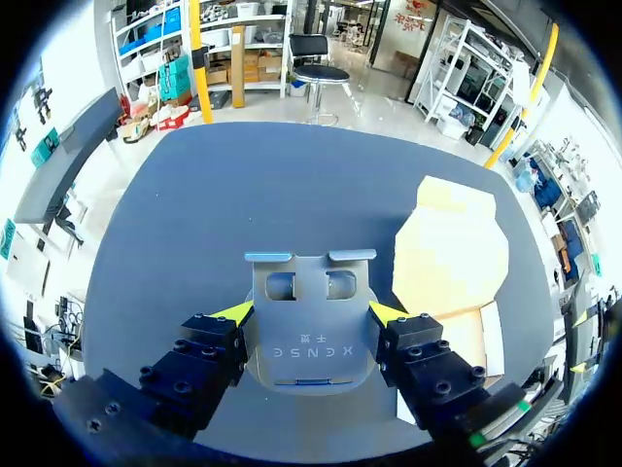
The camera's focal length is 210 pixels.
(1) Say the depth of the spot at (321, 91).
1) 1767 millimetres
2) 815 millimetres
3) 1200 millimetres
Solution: 3)
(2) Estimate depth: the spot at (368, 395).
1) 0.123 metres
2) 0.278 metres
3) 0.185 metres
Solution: 3)
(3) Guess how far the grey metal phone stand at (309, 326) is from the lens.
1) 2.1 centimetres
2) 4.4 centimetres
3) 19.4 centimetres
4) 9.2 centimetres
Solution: 4)
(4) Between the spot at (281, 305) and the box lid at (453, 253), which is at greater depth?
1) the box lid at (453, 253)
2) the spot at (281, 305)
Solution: 1)
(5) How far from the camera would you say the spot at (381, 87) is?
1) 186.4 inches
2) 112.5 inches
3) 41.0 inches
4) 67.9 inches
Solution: 2)
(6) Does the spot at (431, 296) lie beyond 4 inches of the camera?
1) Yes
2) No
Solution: 1)
